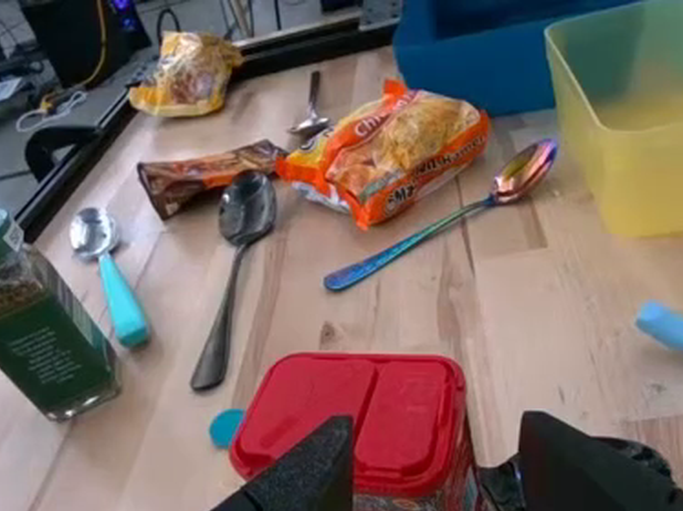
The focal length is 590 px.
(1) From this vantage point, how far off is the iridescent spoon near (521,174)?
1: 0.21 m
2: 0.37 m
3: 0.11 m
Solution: 2: 0.37 m
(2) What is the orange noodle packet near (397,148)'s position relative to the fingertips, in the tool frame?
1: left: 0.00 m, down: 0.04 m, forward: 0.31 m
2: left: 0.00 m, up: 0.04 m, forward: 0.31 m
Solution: 2: left: 0.00 m, up: 0.04 m, forward: 0.31 m
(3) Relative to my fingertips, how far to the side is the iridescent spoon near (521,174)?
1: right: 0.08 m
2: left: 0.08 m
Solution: 1: right: 0.08 m
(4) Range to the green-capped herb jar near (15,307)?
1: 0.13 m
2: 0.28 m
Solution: 2: 0.28 m
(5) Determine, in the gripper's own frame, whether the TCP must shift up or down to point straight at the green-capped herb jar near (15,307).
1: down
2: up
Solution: 1: down
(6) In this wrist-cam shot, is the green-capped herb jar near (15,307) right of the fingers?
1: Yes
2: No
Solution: 2: No
